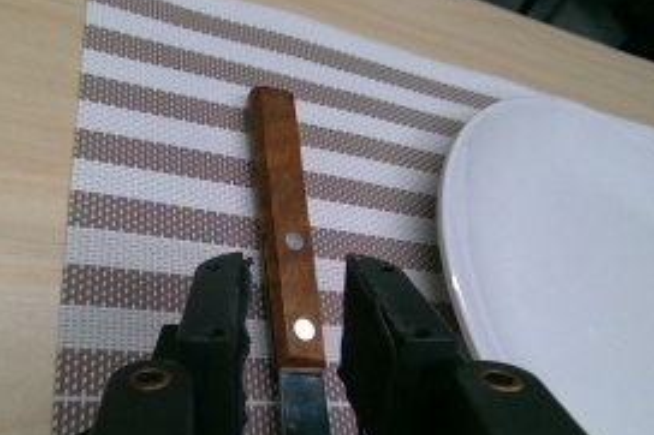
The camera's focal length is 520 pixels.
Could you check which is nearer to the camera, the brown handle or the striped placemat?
The brown handle.
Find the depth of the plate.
About 21.1 cm.
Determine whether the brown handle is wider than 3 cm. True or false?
False.
